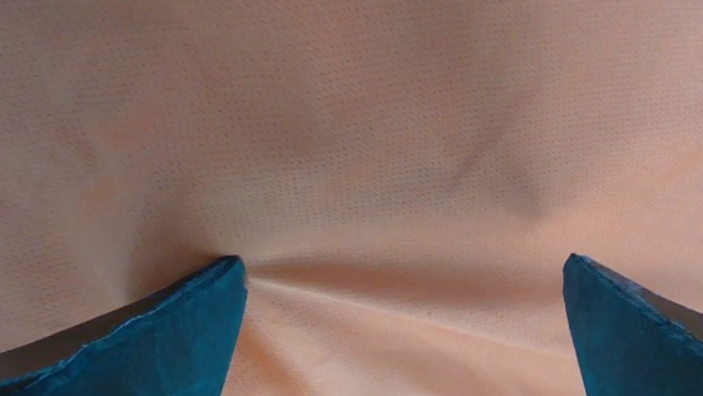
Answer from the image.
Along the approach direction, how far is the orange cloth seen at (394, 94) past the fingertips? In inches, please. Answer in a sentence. Along where the gripper points, the separation between its tips and the orange cloth seen at (394, 94) is 1.0 in.
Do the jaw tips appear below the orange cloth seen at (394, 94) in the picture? Yes.
